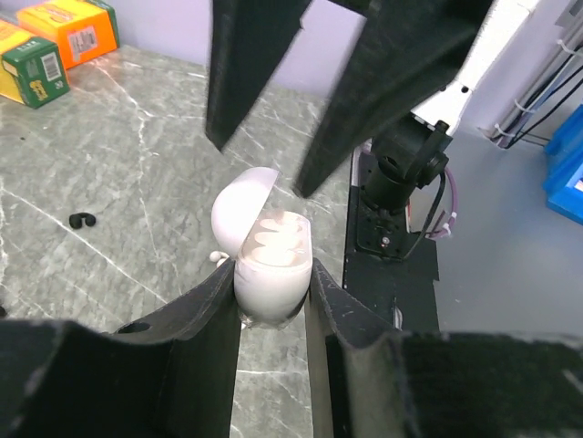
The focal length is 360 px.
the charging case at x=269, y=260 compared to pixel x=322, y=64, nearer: the charging case at x=269, y=260
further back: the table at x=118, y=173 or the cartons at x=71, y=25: the cartons
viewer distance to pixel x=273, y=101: 0.635 m
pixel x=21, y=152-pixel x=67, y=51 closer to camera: pixel x=21, y=152
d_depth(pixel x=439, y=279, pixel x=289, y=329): 0.077 m
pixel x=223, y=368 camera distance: 0.096 m
